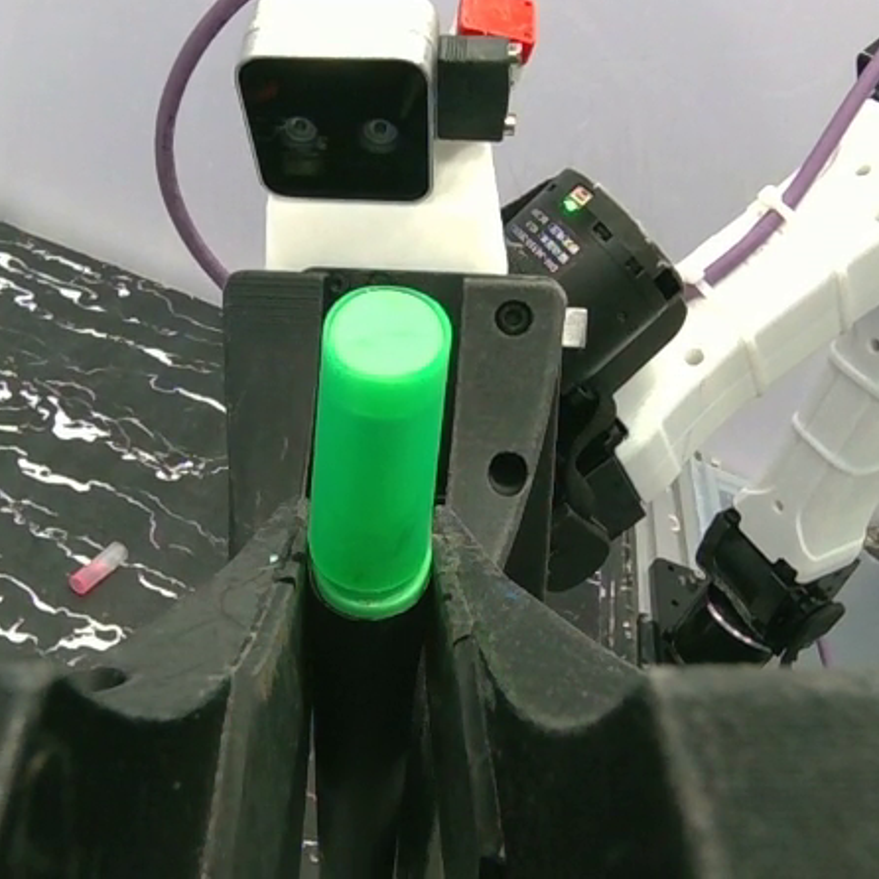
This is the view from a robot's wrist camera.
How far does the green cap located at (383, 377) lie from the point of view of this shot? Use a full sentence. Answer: Relative to the camera, the green cap located at (383, 377) sits at a depth of 9.6 cm.
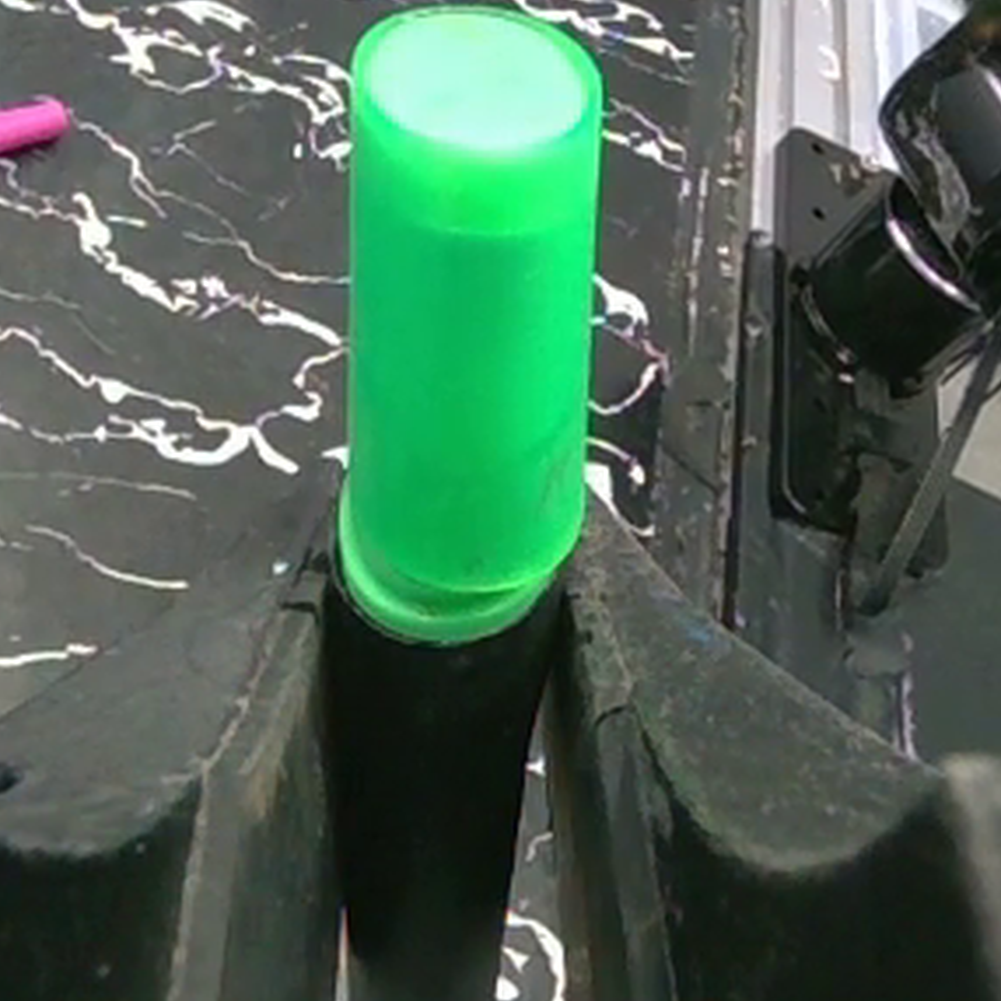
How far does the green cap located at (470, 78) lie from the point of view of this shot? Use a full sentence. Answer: Relative to the camera, the green cap located at (470, 78) sits at a depth of 8.7 cm.
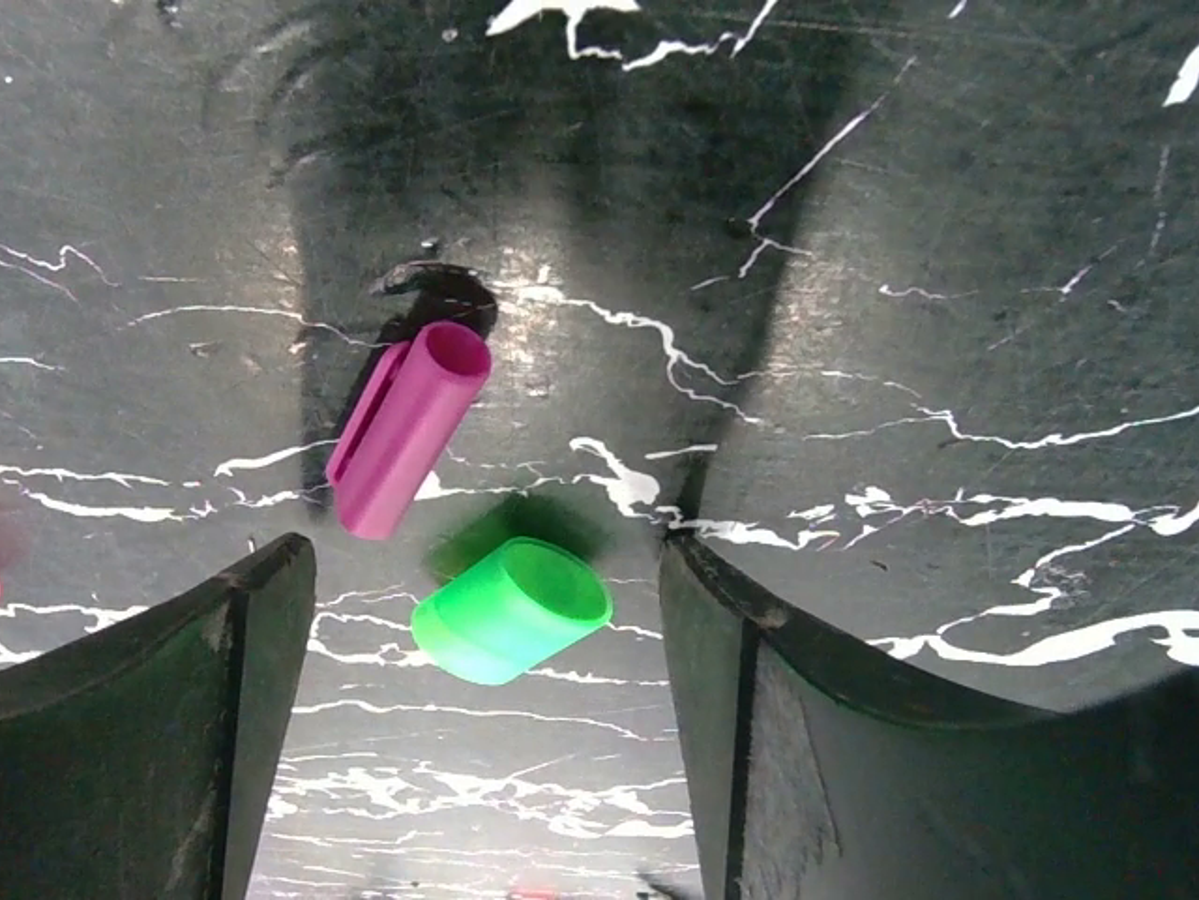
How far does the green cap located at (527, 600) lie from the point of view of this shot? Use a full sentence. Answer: Relative to the camera, the green cap located at (527, 600) sits at a depth of 14.1 cm.
